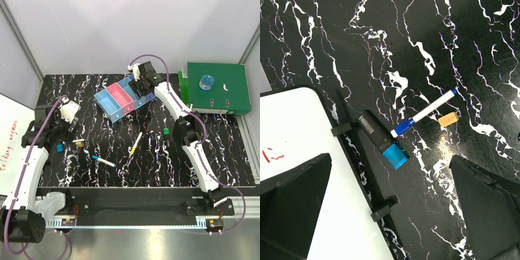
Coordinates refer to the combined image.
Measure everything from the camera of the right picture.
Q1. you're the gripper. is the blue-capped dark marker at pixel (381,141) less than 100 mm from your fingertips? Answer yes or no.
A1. no

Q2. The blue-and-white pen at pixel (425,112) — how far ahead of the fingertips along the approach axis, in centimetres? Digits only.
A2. 13.6

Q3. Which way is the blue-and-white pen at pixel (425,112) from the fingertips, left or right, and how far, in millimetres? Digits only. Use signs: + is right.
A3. +47

